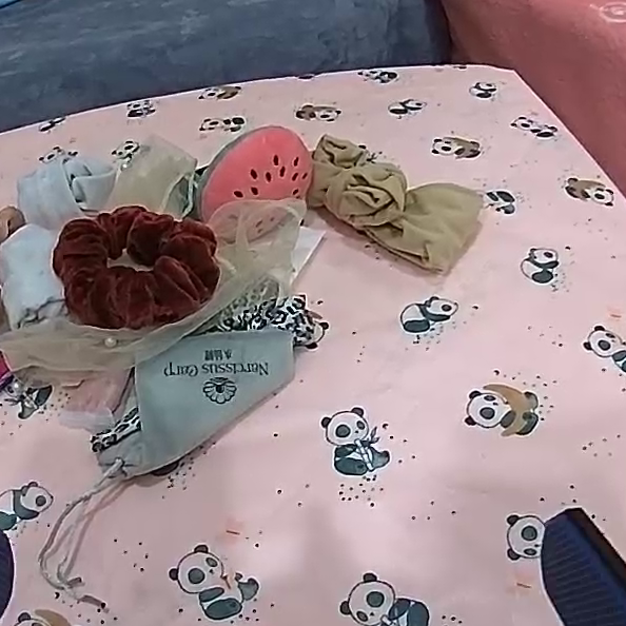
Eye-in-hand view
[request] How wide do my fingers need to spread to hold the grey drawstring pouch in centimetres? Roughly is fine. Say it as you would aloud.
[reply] Four centimetres
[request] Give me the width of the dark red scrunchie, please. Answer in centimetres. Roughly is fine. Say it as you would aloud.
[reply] Eight centimetres
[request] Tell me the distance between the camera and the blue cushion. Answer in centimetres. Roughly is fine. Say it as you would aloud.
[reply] Seventy-four centimetres
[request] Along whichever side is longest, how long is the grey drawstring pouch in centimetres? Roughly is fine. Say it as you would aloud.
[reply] Eleven centimetres
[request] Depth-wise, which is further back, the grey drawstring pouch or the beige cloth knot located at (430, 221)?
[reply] The beige cloth knot
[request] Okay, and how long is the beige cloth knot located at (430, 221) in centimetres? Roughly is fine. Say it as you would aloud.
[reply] Ten centimetres
